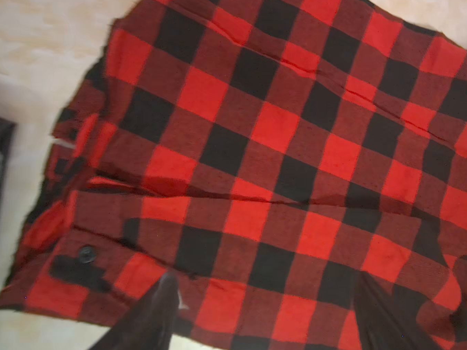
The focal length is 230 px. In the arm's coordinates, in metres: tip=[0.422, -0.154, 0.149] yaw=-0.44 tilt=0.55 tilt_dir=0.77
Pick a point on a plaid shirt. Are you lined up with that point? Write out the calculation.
Plaid shirt: at (301, 145)
Where the gripper would land: (233, 215)
Error right in the picture ~ 0.071 m
Error up in the picture ~ 0.065 m
Picture right, in the arm's axes = (cos(yaw), sin(yaw)) = (cos(-0.44), sin(-0.44)) = (0.905, -0.426)
Picture up, in the arm's axes = (-sin(yaw), cos(yaw)) = (0.426, 0.905)
Move = error right * picture right + error up * picture up = 0.071 * (0.905, -0.426) + 0.065 * (0.426, 0.905) = (0.092, 0.029) m
Target = tip + move = (0.422, -0.154) + (0.092, 0.029) = (0.514, -0.125) m
Distance to move = sqrt(0.092**2 + 0.029**2) = 0.096 m
Lined up (within 0.02 m)? 0.096 >= 0.02, so no
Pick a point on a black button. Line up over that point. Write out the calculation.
Black button: at (88, 253)
Where the gripper would land: (233, 215)
Error right in the picture ~ -0.118 m
Error up in the picture ~ -0.020 m
Picture right, in the arm's axes = (cos(yaw), sin(yaw)) = (cos(-0.44), sin(-0.44)) = (0.905, -0.426)
Picture up, in the arm's axes = (-sin(yaw), cos(yaw)) = (0.426, 0.905)
Move = error right * picture right + error up * picture up = -0.118 * (0.905, -0.426) + (-0.020) * (0.426, 0.905) = (-0.115, 0.032) m
Target = tip + move = (0.422, -0.154) + (-0.115, 0.032) = (0.307, -0.122) m
Distance to move = sqrt((-0.115)**2 + 0.032**2) = 0.119 m
Already lined up (within 0.02 m)? 0.119 >= 0.02, so no
